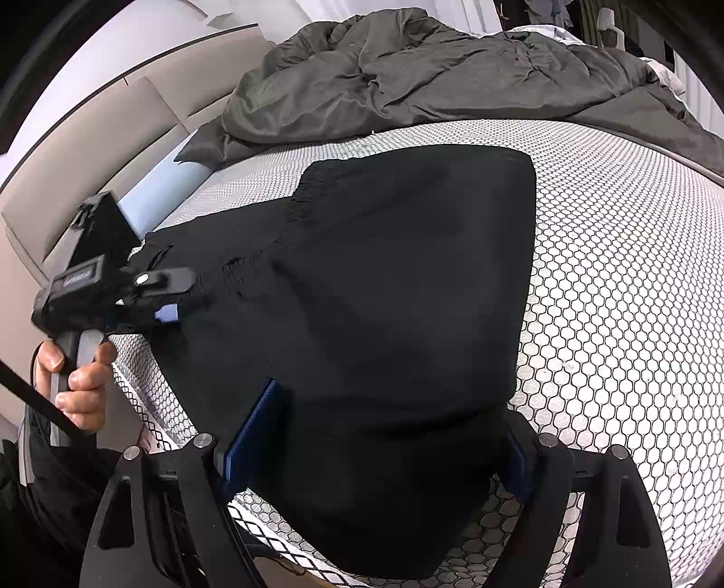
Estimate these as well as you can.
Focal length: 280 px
In terms of distance to the camera, between point (x=293, y=77) and point (x=211, y=506) the larger belongs to point (x=293, y=77).
In this image, the depth of point (x=556, y=248) is roughly 17.8 centimeters.
In camera coordinates, point (x=560, y=246) has a depth of 17.7 centimeters.
Point (x=235, y=139) is at a depth of 66.1 centimeters.
